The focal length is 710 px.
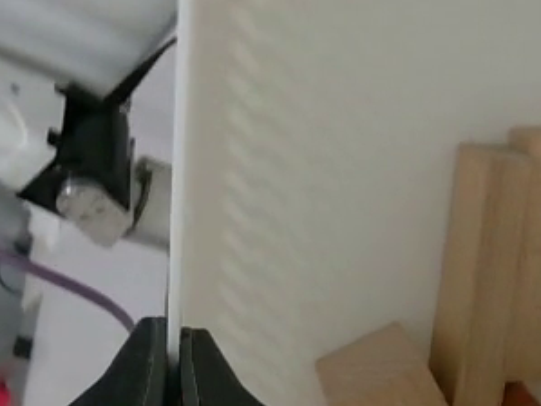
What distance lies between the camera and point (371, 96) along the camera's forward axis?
0.208m

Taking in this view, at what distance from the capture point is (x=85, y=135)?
46.4cm

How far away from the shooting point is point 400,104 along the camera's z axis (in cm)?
21.0

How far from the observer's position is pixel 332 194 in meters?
0.212

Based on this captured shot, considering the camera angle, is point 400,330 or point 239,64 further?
point 400,330

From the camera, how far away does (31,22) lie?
2.647 feet

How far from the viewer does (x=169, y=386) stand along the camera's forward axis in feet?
0.345

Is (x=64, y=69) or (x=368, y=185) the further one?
(x=64, y=69)

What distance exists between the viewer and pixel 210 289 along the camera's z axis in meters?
0.209

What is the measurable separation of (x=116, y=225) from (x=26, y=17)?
42.2 cm

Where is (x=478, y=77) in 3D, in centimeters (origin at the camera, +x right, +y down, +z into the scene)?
(5.8, -3.5, 21.1)

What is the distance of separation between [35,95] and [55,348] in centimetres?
38.1

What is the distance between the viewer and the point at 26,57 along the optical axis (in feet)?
2.752

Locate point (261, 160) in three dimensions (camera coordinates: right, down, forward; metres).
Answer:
(-0.003, -0.012, 0.205)

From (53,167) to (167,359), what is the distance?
363mm

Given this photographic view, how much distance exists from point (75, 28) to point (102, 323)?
363mm

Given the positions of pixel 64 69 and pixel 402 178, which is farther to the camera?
pixel 64 69
